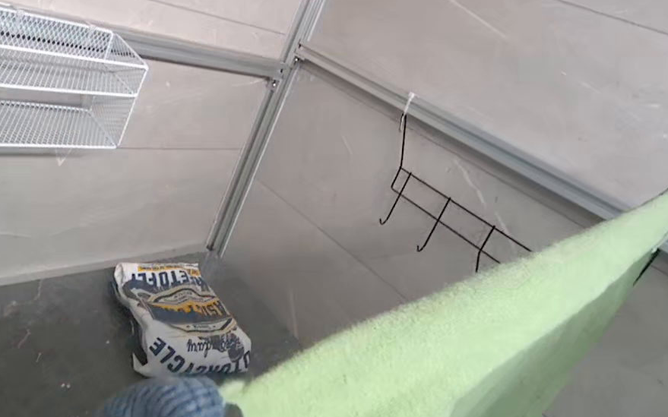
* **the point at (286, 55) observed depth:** 104 cm.
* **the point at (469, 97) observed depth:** 88 cm.
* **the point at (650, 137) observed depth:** 77 cm.
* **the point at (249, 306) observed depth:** 104 cm.
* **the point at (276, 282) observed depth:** 112 cm.
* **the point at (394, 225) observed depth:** 97 cm.
